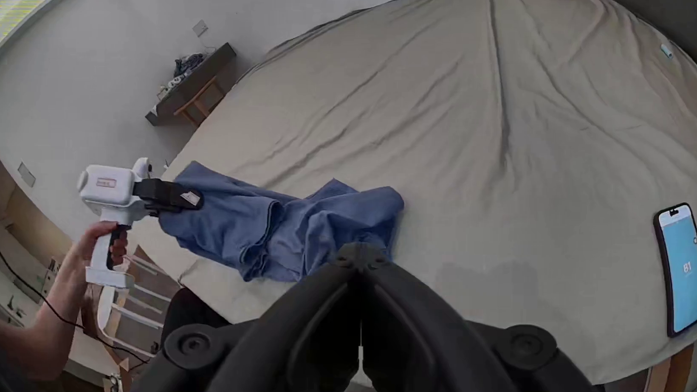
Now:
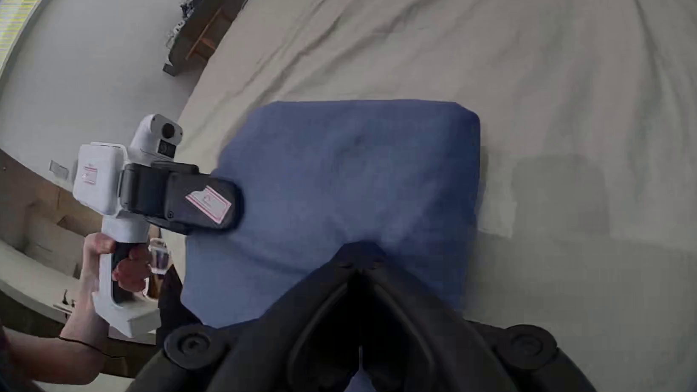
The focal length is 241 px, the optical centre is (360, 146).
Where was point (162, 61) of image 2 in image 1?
[147, 108]
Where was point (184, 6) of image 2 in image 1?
[178, 62]
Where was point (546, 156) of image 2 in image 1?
[446, 201]
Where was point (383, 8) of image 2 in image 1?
[374, 128]
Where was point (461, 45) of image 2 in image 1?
[414, 156]
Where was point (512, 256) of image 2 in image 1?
[433, 237]
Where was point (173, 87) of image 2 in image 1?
[153, 136]
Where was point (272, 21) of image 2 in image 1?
[282, 111]
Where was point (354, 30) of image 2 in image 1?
[356, 139]
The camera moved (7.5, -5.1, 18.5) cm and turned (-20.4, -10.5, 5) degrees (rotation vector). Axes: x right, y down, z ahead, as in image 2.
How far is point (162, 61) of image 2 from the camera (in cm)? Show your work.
In image 1: (147, 108)
Lens distortion: too large to triangulate
Depth: about 169.3 cm
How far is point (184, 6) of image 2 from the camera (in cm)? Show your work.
In image 1: (178, 62)
Lens distortion: too large to triangulate
Depth: about 155.8 cm
